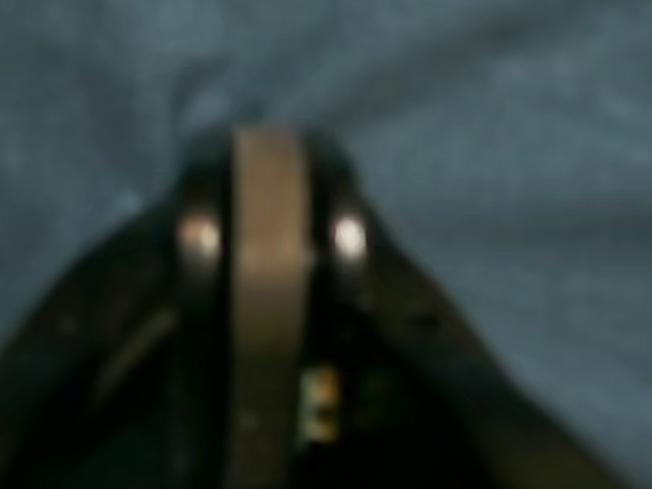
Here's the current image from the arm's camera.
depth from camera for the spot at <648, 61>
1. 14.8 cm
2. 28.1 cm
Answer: 1
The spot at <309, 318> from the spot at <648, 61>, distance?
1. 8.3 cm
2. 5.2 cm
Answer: 1
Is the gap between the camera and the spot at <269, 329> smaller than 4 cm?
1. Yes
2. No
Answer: 2
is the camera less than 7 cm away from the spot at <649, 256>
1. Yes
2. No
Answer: 2
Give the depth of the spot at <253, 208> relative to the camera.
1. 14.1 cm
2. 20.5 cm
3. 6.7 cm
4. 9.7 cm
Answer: 4
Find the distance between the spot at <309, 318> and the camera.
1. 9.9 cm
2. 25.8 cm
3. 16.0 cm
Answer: 1
